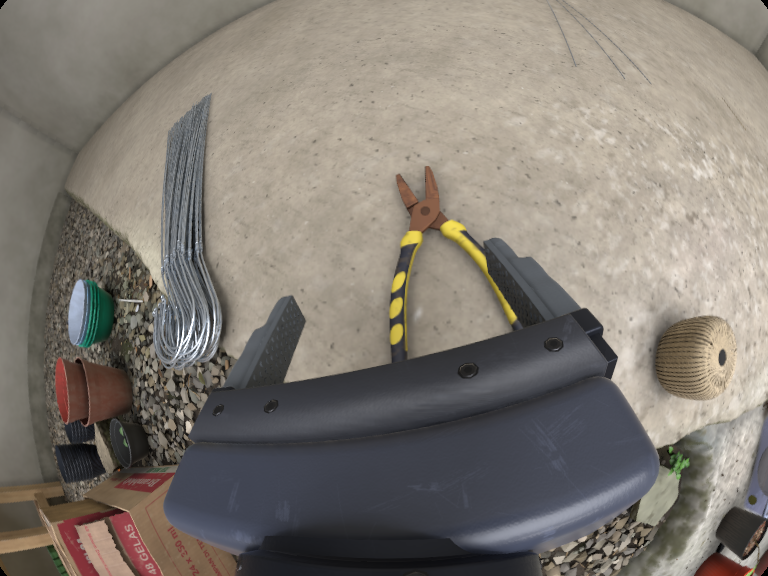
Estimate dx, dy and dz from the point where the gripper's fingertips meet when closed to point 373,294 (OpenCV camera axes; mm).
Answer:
(-12, 8, 107)

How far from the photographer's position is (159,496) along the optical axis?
278 mm

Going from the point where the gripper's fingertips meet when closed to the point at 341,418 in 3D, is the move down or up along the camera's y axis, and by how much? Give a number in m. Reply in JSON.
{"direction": "down", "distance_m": 0.031}

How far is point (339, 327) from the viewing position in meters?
0.264

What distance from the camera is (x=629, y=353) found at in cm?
19.3

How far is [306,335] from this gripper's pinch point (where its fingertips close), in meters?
0.147

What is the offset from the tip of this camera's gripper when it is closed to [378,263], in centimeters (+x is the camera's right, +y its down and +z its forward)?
(-0.7, -2.1, 11.2)

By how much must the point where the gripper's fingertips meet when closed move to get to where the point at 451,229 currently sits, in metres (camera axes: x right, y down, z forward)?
(0.057, -0.049, 0.086)

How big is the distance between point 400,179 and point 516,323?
0.172 m

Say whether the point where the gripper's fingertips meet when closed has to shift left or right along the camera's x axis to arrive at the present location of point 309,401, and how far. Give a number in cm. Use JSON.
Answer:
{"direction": "left", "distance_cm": 2.1}

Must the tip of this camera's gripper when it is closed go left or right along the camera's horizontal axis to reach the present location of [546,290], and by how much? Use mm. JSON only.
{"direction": "right", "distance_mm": 55}

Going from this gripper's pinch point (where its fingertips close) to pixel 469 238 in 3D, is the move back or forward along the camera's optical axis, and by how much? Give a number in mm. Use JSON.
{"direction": "forward", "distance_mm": 81}

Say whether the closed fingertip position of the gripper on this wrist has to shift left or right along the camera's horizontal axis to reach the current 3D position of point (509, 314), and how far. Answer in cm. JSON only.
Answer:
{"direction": "right", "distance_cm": 10.0}

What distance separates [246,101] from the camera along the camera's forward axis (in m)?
0.391

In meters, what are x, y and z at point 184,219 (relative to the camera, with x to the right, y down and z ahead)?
(-0.274, -0.094, 0.319)

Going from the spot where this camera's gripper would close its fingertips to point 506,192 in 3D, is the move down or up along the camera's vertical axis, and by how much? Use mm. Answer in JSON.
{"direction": "up", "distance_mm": 91}

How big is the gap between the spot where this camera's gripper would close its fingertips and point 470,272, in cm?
11.7

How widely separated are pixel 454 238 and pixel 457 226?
11 millimetres

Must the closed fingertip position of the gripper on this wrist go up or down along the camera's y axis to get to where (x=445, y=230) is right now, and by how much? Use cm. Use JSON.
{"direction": "up", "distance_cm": 4.8}
